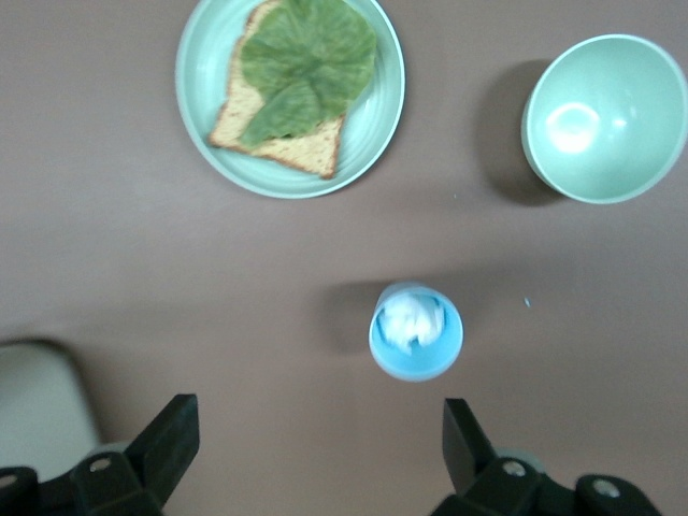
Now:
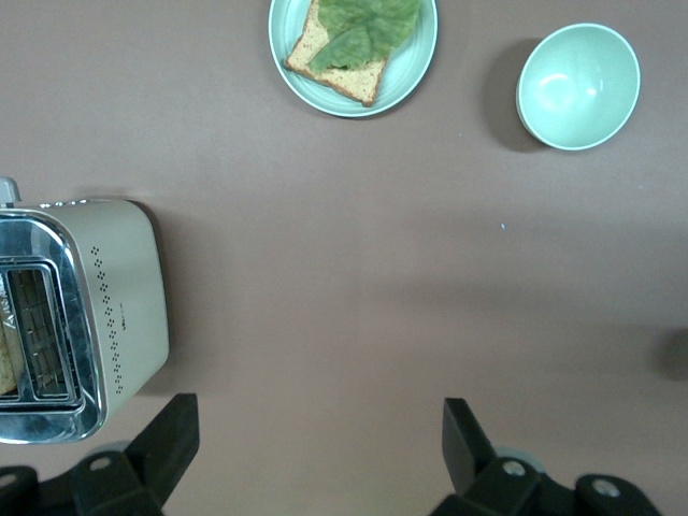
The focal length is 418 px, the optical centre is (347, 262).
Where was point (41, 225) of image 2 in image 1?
out of view
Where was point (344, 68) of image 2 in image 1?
[288, 137]
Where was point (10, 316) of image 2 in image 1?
out of view
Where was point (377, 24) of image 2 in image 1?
[323, 73]
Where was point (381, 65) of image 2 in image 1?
[336, 124]
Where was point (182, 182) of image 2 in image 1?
[104, 304]
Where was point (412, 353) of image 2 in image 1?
[431, 474]
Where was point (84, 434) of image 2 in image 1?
out of view
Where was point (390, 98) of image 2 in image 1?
[356, 164]
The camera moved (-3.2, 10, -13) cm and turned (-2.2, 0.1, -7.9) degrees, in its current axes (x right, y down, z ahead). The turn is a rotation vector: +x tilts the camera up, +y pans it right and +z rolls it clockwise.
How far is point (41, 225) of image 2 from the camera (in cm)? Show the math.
Match in image 1: out of view, so can't triangulate
Depth by eye ≈ 39.3 cm
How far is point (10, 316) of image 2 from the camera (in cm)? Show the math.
Match in image 1: out of view, so can't triangulate
Depth by eye ≈ 41.6 cm
